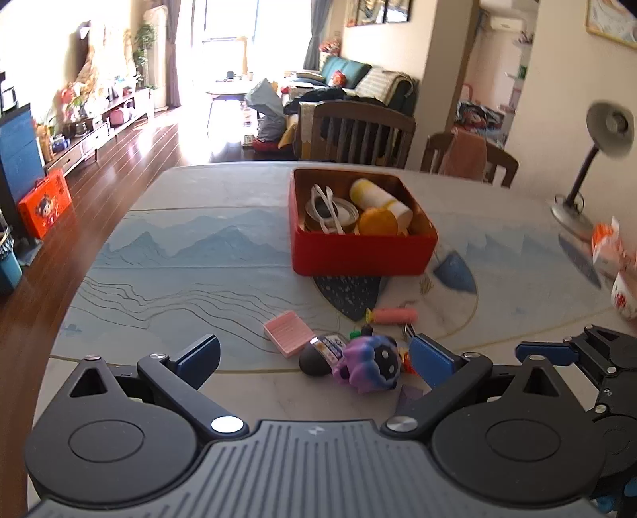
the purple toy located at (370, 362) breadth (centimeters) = 6
